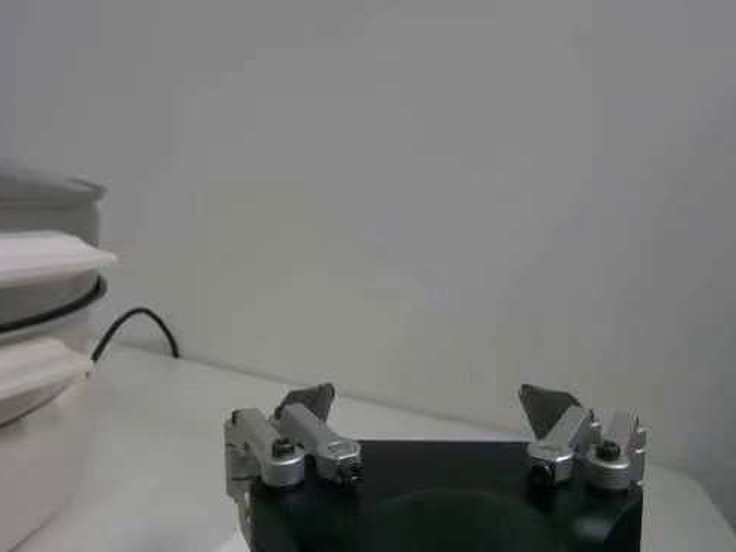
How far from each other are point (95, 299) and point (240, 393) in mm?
257

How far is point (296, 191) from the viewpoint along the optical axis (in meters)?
0.569

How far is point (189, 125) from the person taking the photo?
600 mm

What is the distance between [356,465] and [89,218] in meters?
0.271

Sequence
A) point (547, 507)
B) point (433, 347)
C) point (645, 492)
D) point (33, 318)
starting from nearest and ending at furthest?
point (547, 507), point (33, 318), point (645, 492), point (433, 347)

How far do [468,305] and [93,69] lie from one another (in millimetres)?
541

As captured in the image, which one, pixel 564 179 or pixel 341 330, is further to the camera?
pixel 341 330

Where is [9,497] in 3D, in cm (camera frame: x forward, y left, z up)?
(29.4, 20.3, -12.6)

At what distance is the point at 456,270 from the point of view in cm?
52.3

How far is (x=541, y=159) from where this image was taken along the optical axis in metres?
0.480

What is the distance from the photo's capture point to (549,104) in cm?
47.1

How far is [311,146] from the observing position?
1.822ft

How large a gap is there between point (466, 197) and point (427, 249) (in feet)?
0.228

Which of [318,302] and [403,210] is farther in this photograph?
[318,302]

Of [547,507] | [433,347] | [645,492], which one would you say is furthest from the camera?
[433,347]

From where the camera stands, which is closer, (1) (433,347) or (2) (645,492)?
(2) (645,492)

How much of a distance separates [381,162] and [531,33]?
195mm

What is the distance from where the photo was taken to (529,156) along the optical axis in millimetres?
483

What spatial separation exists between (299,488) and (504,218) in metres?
0.410

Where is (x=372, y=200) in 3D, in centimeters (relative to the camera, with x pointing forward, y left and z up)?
(54.1, -0.6, 8.3)

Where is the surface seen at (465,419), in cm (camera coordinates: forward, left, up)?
(54.2, -11.0, -16.0)

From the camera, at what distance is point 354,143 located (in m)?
0.539

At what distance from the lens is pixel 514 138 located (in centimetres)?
48.5
